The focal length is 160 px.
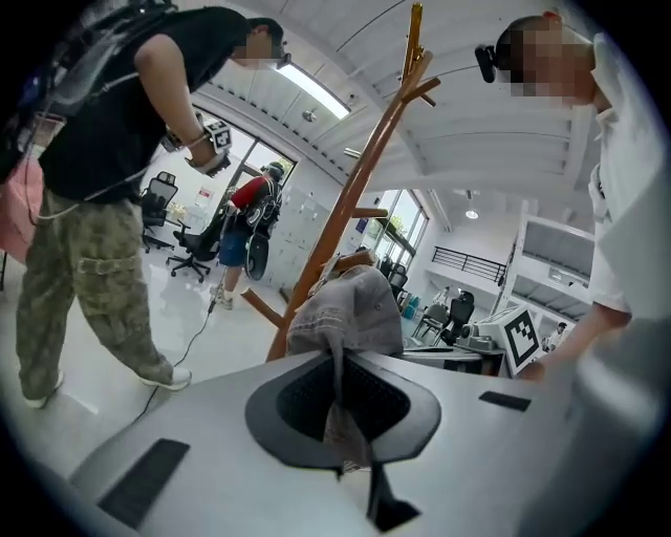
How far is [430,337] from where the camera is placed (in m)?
3.125

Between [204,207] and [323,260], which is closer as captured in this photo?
[323,260]

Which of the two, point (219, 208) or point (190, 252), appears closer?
point (190, 252)

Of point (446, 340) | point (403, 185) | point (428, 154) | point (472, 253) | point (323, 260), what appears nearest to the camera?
point (323, 260)

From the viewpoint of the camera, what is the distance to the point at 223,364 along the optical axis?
89.0 centimetres

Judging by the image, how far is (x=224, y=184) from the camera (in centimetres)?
241.8

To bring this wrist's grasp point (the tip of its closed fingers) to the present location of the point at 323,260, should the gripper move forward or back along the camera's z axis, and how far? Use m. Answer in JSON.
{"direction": "forward", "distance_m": 0.126}

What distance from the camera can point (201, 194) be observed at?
74.71 inches

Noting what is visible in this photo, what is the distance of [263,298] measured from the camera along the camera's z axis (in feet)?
7.538

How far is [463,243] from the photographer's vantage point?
5.889 meters

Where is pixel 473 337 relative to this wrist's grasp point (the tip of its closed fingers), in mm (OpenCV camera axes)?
(211, 57, 82)

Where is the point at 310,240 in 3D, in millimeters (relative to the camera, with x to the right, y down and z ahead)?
(-480, -536, 3036)

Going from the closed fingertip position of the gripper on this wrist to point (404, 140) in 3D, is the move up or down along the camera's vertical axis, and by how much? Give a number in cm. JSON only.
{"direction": "up", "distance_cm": 167.5}

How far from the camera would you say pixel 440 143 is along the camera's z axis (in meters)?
1.492

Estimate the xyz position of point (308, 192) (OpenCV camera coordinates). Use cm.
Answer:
(-58.1, -165.4, 323.0)

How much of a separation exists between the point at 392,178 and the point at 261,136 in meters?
2.669

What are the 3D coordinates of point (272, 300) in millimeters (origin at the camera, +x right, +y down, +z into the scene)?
(-1012, 520, 2397)

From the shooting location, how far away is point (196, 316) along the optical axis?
3.770 ft

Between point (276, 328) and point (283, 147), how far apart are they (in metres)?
3.296

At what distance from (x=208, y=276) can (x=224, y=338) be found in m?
1.317

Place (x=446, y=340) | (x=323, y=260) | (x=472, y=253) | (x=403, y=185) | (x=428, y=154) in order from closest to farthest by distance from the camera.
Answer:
1. (x=323, y=260)
2. (x=428, y=154)
3. (x=446, y=340)
4. (x=403, y=185)
5. (x=472, y=253)

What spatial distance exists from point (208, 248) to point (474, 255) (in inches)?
332.57

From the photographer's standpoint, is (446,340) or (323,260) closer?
(323,260)

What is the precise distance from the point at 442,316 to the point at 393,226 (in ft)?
11.849

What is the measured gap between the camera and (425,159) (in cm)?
191.7

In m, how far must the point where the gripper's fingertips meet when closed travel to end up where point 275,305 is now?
2.395

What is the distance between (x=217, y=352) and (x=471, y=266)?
818.2 centimetres
